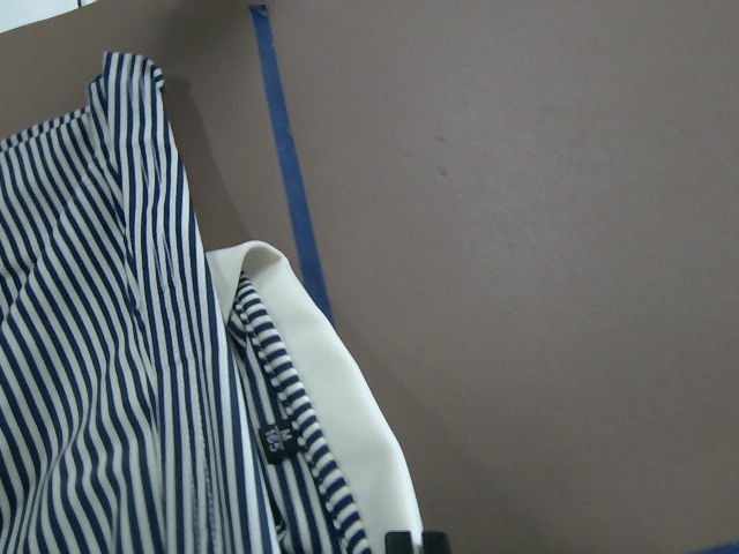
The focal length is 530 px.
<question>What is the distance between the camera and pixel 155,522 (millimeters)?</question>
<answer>191</answer>
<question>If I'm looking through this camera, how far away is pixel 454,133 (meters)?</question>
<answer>0.271</answer>
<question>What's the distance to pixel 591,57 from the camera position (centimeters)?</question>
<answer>27.9</answer>
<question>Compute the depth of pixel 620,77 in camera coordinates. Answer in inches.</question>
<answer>10.6</answer>
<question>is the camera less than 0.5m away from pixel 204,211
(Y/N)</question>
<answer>Y</answer>
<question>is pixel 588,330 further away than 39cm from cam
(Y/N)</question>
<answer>N</answer>
